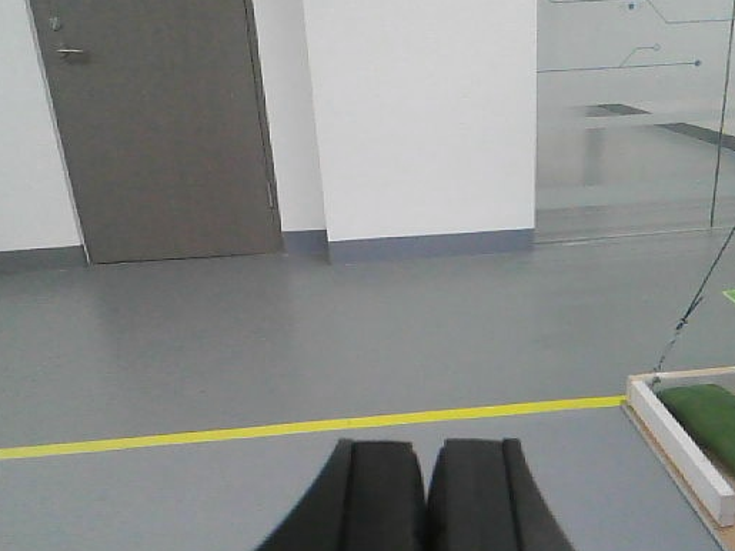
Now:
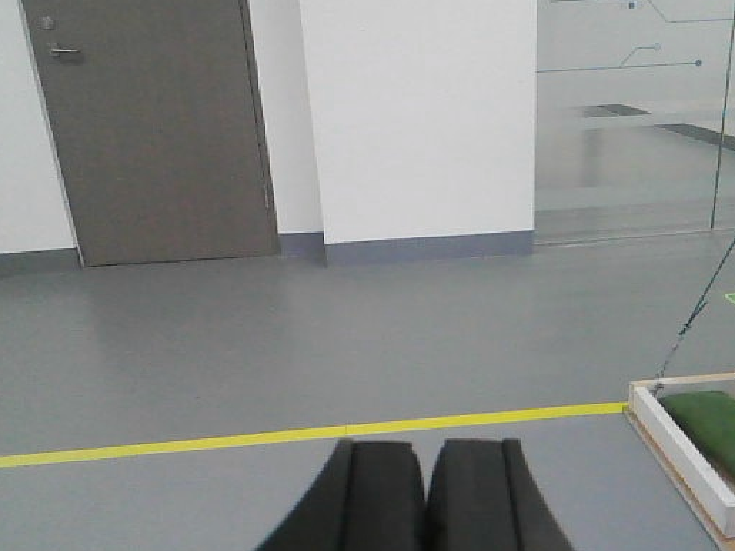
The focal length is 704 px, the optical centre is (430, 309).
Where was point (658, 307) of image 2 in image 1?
[657, 304]
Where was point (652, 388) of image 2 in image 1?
[650, 382]
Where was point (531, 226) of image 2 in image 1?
[532, 224]
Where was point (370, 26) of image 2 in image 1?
[372, 26]
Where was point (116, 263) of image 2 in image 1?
[121, 260]
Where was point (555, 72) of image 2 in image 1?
[556, 71]
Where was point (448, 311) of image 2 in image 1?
[449, 308]
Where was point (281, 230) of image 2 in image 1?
[285, 228]
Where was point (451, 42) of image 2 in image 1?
[453, 42]
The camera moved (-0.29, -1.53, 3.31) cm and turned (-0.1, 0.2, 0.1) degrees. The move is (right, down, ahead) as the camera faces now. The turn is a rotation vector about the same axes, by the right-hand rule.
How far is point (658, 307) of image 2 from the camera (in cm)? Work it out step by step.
In image 1: (657, 304)
Lens distortion: small
Corrected for the turn = (657, 304) rotated by (0.1, -0.2, -0.1) degrees = (654, 302)
Shift in y = 302 - 307 = -5 px, too small to triangulate
Depth ≈ 254.1 cm
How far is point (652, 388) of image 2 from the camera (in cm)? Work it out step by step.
In image 1: (650, 382)
Lens distortion: small
Corrected for the turn = (650, 382) rotated by (0.1, -0.2, -0.1) degrees = (647, 380)
Shift in y = 380 - 388 = -8 px, too small to triangulate
Depth ≈ 182.8 cm
